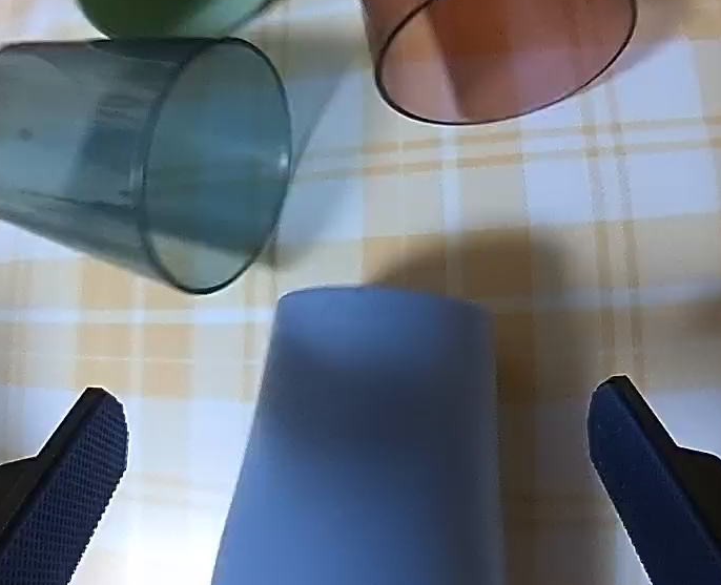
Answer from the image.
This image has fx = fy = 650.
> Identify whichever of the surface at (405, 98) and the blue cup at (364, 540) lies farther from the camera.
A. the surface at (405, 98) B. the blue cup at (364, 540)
A
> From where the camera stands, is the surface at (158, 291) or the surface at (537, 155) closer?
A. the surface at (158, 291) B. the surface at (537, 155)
B
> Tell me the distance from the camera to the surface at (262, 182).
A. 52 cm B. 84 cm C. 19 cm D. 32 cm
C
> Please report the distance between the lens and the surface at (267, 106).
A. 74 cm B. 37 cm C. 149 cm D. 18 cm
D
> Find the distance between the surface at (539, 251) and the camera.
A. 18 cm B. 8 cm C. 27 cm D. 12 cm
A
